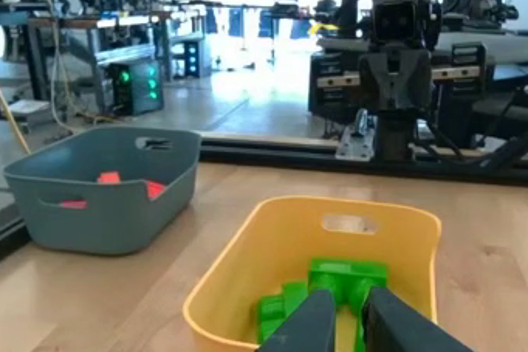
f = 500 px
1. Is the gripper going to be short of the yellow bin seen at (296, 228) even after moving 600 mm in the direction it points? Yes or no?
no
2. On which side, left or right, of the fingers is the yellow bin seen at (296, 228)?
left
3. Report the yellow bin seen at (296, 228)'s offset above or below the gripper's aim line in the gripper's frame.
86 mm down
